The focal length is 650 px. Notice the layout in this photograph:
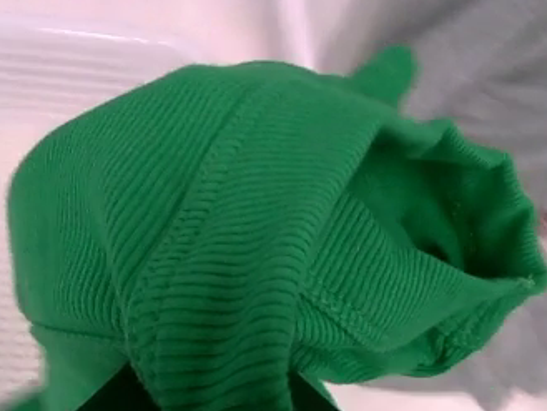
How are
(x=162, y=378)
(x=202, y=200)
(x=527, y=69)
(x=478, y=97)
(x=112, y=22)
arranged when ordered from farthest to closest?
(x=112, y=22) > (x=478, y=97) > (x=527, y=69) > (x=202, y=200) > (x=162, y=378)

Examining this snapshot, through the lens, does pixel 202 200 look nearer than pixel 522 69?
Yes

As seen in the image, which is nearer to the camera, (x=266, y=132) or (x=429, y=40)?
(x=266, y=132)

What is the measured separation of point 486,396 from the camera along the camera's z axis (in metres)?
0.538

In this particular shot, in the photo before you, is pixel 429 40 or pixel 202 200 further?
pixel 429 40

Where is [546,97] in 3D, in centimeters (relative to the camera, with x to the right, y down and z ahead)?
(20.9, -8.3, 51.7)

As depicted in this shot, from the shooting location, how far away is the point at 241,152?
0.384 ft

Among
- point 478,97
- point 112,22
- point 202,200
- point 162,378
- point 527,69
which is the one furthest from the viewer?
point 112,22

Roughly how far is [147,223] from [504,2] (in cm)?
48.0

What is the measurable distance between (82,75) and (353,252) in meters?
0.446

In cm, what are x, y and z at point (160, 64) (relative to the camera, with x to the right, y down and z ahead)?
(-9.1, -11.2, 51.6)

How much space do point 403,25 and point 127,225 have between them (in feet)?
1.743

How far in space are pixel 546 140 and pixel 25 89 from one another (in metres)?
0.420

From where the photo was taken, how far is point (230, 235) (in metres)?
0.104

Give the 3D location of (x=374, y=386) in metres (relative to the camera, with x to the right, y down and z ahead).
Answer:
(0.082, 0.148, 0.528)

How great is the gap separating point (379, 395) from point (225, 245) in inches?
18.06

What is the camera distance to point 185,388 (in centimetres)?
8.8

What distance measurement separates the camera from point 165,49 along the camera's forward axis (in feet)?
1.655

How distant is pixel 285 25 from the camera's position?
2.106ft

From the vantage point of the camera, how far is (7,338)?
0.491 meters

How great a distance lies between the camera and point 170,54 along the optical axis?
0.508m

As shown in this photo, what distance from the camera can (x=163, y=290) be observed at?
99 mm

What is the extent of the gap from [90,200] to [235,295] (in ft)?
0.122
